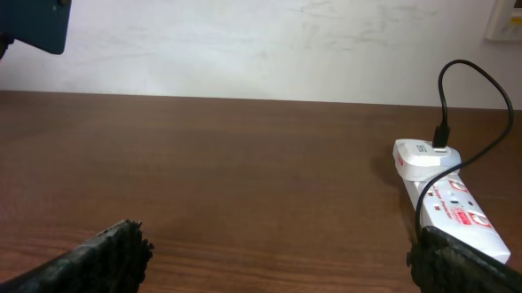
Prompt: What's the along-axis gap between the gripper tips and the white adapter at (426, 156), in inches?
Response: 8.9

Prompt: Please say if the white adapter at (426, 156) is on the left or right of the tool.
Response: right

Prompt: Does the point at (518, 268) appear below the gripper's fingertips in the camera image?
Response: yes

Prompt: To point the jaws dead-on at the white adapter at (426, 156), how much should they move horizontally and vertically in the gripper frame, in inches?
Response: right by 6.7 / down by 3.8

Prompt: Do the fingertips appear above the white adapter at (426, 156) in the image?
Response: no

